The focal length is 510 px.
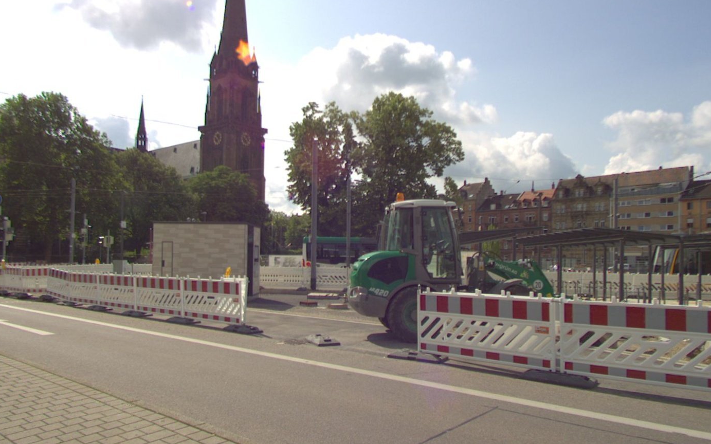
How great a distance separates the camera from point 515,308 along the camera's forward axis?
7263mm

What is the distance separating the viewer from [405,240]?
397 inches

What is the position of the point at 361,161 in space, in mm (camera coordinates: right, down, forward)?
(691, -7479, 65608)

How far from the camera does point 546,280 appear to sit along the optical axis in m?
10.5

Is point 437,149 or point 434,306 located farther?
point 437,149

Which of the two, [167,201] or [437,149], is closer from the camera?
[437,149]

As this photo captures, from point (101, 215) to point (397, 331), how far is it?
5762 cm

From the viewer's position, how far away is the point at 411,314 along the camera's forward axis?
384 inches

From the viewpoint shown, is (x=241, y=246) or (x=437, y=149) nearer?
(x=241, y=246)

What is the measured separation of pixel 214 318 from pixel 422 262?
489cm

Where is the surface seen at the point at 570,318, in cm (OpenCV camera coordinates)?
(278, 123, 686)

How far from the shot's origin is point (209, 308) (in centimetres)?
1566

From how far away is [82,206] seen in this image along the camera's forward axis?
59.0 m

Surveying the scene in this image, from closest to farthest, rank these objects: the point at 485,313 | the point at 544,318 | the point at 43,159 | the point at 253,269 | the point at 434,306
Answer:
the point at 544,318, the point at 485,313, the point at 434,306, the point at 253,269, the point at 43,159

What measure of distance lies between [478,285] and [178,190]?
65.1 m

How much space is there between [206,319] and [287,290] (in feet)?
41.8

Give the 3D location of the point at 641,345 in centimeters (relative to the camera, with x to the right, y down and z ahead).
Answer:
(610, 258, 1141)

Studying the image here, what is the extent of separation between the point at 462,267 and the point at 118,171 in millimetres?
60620

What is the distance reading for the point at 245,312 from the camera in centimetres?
1083

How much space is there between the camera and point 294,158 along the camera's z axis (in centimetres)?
5980

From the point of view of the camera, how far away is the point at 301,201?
59.1 meters

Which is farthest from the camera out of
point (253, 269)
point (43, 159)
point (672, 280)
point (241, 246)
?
point (43, 159)

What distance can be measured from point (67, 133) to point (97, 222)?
12.2m
